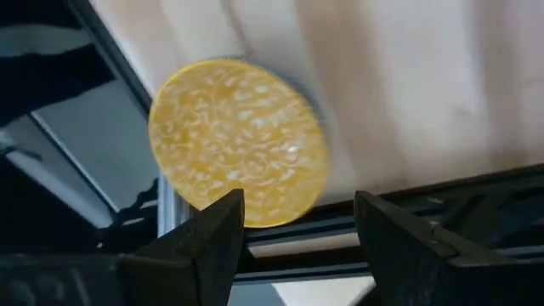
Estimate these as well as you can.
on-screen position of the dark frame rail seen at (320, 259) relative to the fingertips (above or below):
below
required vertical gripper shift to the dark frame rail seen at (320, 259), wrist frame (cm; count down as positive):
+10
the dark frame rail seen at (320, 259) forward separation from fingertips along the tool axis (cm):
8
